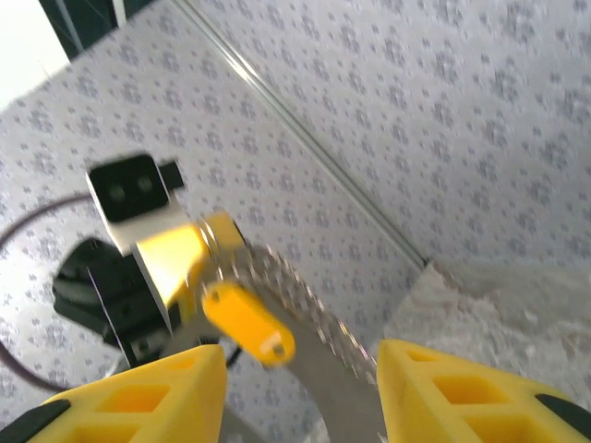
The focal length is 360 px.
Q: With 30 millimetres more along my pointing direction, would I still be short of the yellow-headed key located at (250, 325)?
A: yes
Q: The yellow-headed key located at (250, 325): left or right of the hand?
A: left
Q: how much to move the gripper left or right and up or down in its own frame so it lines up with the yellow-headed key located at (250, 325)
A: left: 22 millimetres and down: 41 millimetres
